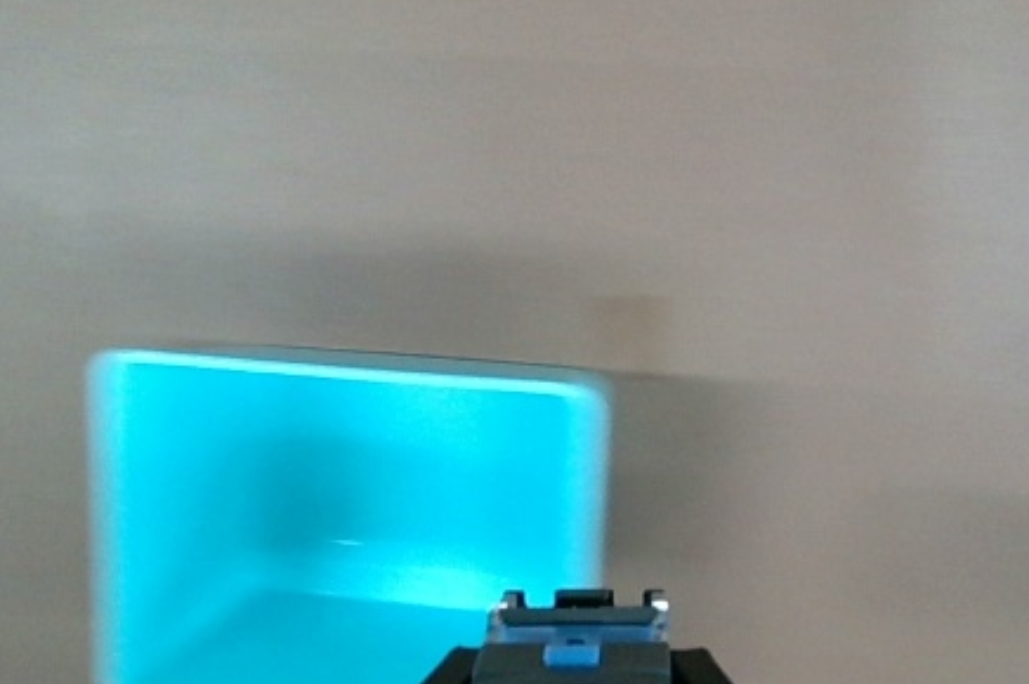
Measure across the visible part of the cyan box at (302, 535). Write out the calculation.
Real size ≈ 15.7 cm
Edges: (95, 523), (599, 553)
Size in pixels = √((599 - 95)² + (553 - 523)²) = 505 px
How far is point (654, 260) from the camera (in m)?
0.317
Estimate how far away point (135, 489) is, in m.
0.274
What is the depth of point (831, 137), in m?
0.307
